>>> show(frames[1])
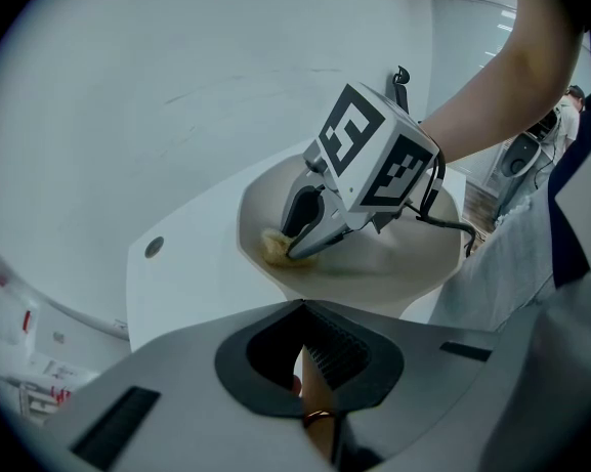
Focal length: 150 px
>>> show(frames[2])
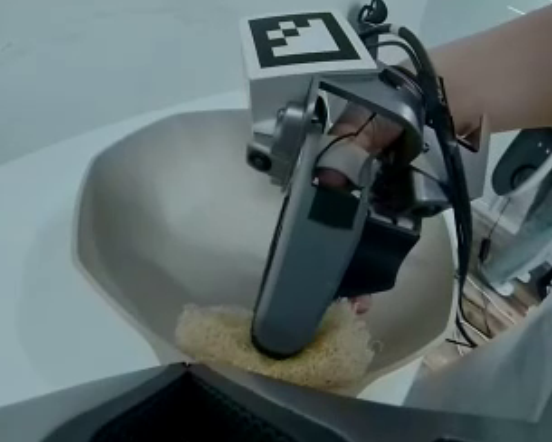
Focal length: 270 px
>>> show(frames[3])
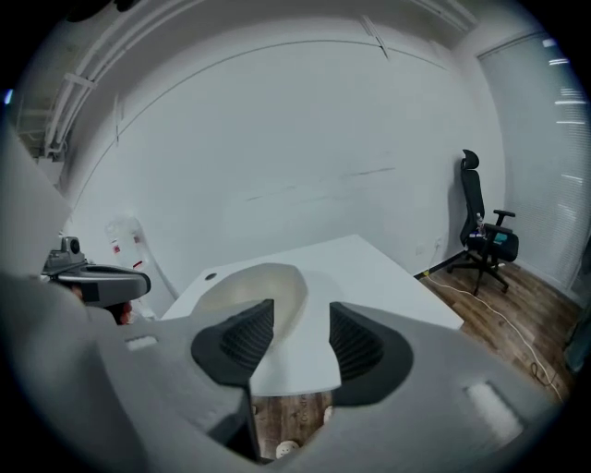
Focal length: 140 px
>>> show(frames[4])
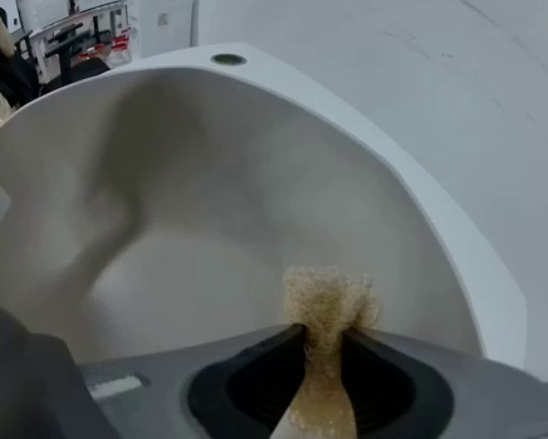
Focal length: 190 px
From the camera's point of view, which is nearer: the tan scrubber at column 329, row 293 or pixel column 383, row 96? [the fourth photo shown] tan scrubber at column 329, row 293
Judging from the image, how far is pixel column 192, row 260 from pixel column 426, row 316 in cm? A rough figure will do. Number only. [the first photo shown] 42
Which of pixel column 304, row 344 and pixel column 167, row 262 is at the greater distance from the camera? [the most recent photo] pixel column 167, row 262
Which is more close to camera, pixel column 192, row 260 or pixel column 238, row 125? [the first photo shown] pixel column 192, row 260
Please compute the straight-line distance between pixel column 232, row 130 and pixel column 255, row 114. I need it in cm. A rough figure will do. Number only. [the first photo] 13
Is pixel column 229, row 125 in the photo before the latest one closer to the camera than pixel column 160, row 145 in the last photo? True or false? false
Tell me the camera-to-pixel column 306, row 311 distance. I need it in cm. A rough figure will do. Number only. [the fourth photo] 11
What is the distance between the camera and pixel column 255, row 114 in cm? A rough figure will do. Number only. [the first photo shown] 58
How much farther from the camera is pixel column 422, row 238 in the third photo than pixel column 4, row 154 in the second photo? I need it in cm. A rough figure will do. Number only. 58
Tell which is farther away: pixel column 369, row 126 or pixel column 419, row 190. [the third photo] pixel column 419, row 190
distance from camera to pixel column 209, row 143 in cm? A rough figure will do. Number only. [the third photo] 74
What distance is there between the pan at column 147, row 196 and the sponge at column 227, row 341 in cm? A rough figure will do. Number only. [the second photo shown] 20
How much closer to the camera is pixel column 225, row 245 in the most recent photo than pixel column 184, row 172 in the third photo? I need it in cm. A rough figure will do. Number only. 63
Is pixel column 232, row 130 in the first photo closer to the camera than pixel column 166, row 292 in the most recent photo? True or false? false
